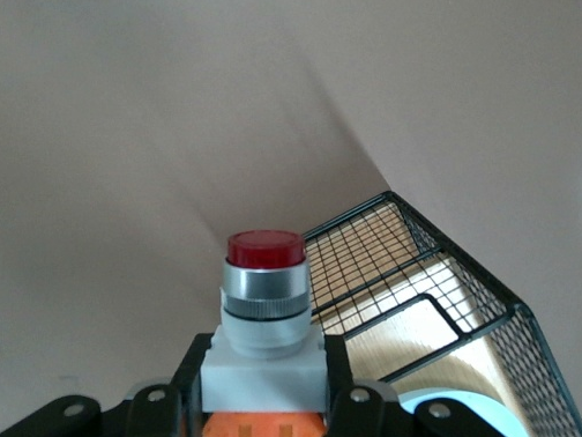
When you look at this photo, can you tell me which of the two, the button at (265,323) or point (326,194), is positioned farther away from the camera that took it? Point (326,194).
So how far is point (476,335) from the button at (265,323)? 0.131 metres.
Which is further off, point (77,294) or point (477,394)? Point (77,294).
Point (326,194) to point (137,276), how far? 0.211 metres.
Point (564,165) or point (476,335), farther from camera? Point (564,165).
